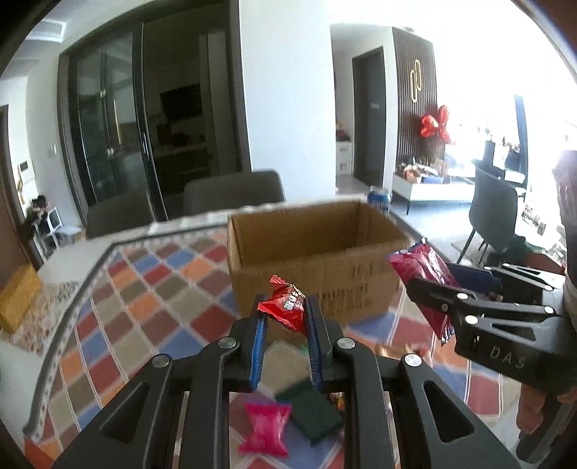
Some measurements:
Query: Estimate the distance from the camera to the point at x=436, y=213.
Result: 2.2m
Query: Depth reading at the point at x=313, y=121?
Result: 1.3m
Query: From the camera, how far is the point at x=400, y=180?
Result: 2.2m
Query: So how far away from us is the point at x=467, y=195 in this picture?
Result: 2.2m
Query: Camera-to-point at x=389, y=294 range?
Result: 0.3m
Query: i need the depth for the point at x=460, y=135
Result: 2.0m
